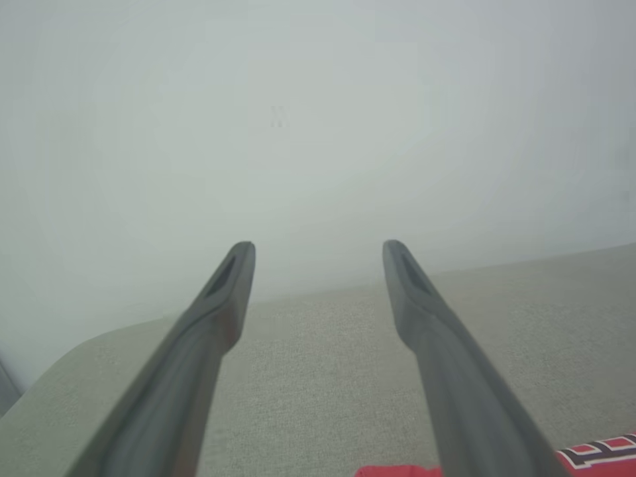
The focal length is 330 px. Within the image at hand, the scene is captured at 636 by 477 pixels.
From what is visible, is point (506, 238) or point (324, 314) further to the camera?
point (506, 238)

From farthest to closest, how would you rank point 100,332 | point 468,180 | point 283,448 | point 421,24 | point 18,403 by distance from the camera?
point 100,332
point 468,180
point 421,24
point 18,403
point 283,448

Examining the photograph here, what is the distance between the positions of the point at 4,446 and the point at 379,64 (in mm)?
716

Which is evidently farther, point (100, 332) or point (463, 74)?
point (100, 332)

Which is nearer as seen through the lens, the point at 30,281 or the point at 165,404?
the point at 165,404

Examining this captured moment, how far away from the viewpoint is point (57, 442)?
321 mm

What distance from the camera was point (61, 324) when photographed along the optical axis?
2.370 feet

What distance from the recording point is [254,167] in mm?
614

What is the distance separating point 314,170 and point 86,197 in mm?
432

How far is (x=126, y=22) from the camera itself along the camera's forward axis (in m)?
0.522

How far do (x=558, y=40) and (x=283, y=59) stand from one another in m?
0.509

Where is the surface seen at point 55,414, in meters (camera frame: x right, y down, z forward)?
(-0.287, 0.193, 0.361)

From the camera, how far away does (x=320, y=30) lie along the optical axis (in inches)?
21.21

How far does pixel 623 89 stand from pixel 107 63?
0.968 m

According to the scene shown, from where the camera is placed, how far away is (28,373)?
0.771 metres

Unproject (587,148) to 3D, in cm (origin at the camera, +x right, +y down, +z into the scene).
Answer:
(56.2, -18.8, 63.5)

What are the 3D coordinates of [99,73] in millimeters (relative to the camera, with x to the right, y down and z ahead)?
(-369, -280, 547)

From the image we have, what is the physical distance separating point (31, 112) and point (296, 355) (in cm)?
62.1

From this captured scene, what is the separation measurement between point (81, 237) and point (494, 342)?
2.397 ft

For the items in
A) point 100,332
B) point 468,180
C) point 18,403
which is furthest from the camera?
point 100,332

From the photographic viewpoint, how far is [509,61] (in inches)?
22.35

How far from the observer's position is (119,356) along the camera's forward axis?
44.5cm

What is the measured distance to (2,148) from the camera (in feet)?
1.909
